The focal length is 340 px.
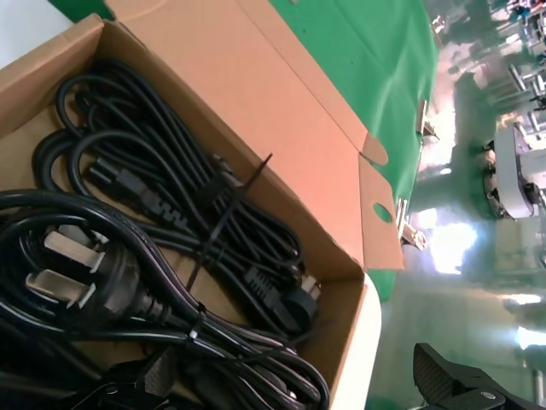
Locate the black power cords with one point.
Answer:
(171, 231)

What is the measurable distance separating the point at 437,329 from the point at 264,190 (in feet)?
7.28

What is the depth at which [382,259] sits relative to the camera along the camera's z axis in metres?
0.29

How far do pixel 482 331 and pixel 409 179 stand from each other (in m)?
2.56

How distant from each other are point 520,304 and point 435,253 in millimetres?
1529

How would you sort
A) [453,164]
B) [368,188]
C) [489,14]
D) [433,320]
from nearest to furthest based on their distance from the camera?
[368,188] → [433,320] → [453,164] → [489,14]

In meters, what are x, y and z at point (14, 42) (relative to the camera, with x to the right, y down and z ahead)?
(-0.149, -0.094, 0.189)

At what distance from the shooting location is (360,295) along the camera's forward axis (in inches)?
10.10

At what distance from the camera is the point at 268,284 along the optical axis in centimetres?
24.7

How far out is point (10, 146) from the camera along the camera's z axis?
0.594ft

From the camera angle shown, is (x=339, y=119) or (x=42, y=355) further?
(x=339, y=119)

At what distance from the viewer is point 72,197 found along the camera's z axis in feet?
0.49

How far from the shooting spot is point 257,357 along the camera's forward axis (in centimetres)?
19.7

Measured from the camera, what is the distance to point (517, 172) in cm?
278.9

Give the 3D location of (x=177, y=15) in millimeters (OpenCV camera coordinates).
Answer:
(-64, -125, 217)

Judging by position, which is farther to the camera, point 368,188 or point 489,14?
point 489,14

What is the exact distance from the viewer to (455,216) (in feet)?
8.38

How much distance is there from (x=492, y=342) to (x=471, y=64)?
9.064 ft
